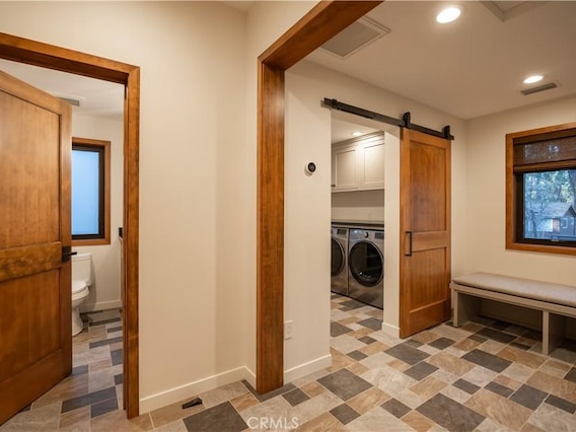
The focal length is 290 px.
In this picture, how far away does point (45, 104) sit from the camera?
1.92 metres

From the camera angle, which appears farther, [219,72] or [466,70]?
[466,70]

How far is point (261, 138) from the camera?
1850 mm

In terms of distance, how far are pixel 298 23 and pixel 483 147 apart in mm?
2931

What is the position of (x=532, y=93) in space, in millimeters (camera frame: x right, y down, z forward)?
(2373, -1182, 2749)

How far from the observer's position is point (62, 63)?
1535 millimetres

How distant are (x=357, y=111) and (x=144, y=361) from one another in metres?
2.37

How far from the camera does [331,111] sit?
7.58 feet

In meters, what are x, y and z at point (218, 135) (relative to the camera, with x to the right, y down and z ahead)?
(-0.46, -0.53, 1.94)

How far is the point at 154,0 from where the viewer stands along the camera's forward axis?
67.4 inches

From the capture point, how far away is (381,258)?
3.45 metres

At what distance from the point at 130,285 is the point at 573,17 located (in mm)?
3027

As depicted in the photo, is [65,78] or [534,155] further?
[534,155]

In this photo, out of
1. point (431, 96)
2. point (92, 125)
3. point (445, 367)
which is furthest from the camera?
point (92, 125)

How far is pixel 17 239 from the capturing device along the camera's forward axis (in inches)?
69.2

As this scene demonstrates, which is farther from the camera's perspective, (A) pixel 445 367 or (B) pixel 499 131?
(B) pixel 499 131

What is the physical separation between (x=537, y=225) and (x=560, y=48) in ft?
6.17

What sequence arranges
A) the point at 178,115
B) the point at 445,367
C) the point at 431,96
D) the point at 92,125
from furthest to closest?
1. the point at 92,125
2. the point at 431,96
3. the point at 445,367
4. the point at 178,115

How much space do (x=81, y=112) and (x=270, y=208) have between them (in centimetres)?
286

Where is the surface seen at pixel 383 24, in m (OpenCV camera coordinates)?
(0.60, -1.19, 1.79)

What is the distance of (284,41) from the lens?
1621mm

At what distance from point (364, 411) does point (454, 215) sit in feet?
8.31

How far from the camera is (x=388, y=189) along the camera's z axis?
2901 millimetres
